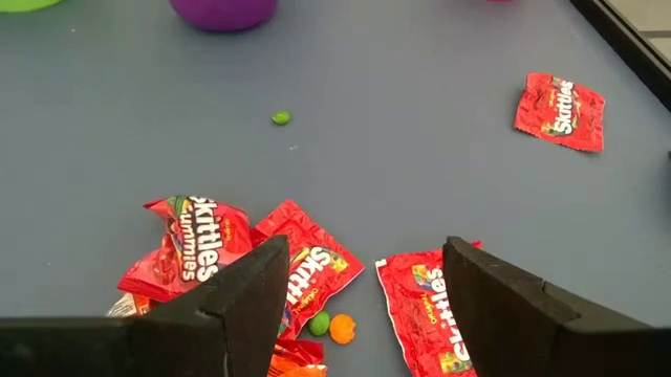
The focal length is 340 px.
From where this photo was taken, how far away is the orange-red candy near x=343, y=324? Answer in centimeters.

20 cm.

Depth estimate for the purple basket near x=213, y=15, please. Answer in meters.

That's 0.33 m.

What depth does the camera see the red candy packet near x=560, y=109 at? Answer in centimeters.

It's roughly 30 cm from the lens.

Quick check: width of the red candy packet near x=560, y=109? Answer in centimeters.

Something like 7 cm.

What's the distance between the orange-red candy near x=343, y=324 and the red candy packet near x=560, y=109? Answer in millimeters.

approx 271 mm

